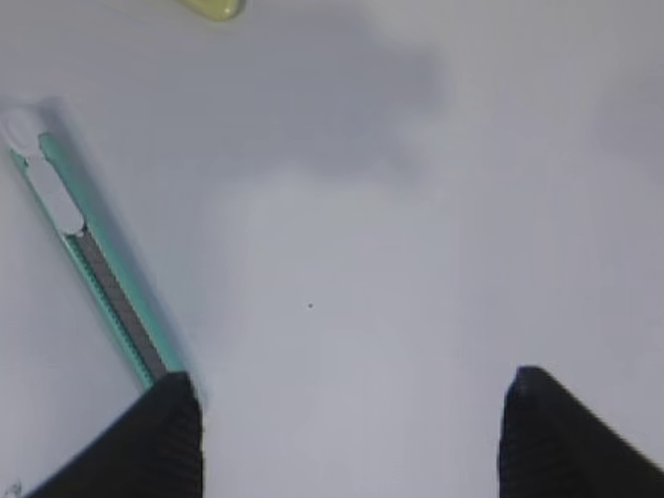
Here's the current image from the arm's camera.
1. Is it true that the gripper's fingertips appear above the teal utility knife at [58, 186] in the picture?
No.
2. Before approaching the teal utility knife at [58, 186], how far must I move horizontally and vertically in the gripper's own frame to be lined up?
Left: 9.8 cm; down: 2.1 cm.
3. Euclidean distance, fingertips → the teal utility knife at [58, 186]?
About 18.1 cm.
